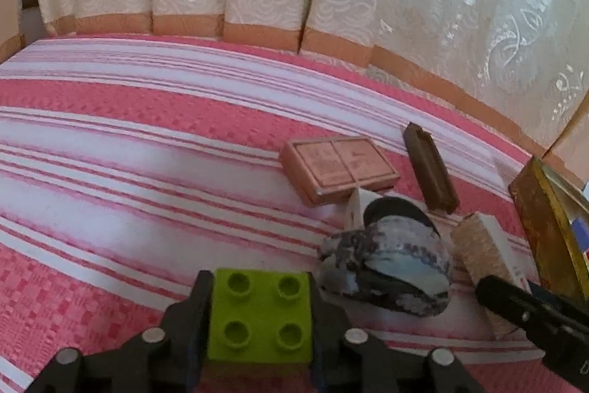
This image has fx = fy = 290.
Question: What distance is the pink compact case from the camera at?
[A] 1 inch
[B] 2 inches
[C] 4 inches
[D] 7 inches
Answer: [D] 7 inches

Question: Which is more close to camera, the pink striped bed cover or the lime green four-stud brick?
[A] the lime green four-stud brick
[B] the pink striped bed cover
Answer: [A] the lime green four-stud brick

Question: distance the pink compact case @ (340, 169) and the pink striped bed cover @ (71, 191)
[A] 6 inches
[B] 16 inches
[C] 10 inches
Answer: [A] 6 inches

